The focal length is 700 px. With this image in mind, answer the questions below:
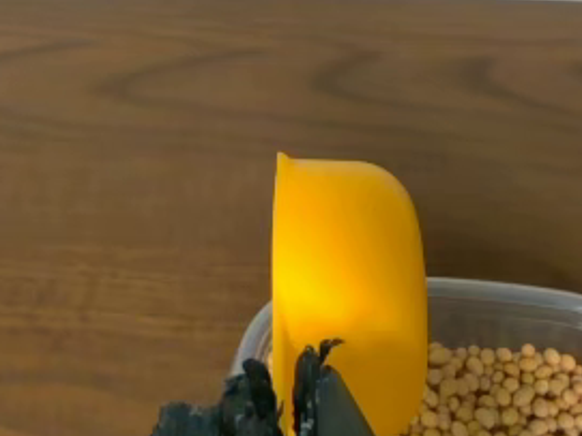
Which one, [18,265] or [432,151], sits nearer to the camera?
[18,265]

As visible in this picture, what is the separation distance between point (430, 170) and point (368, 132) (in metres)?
0.045

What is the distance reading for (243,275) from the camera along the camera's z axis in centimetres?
36.1

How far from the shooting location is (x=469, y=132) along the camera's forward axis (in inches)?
16.83

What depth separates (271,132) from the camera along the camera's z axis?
0.420 meters

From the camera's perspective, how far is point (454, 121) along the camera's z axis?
1.416ft

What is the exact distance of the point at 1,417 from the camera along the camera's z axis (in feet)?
1.024

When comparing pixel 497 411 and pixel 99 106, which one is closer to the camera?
pixel 497 411

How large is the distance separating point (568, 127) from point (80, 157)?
296mm

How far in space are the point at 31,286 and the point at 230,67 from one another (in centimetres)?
19.1

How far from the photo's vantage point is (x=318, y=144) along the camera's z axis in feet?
1.364

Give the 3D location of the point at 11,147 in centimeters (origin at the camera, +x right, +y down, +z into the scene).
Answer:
(-16.5, -4.2, 40.4)

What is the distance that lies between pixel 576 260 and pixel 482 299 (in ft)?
0.408

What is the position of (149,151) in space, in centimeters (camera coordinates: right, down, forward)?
(-8.3, -3.9, 40.6)

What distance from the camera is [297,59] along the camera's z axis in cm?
45.8

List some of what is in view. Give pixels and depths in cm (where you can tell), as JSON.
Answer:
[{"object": "wooden table", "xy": [16, 140], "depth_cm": 40.7}, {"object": "clear tub", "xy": [529, 308]}, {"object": "yellow scoop", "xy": [351, 282]}]

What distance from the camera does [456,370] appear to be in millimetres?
286

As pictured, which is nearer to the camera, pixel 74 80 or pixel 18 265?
pixel 18 265
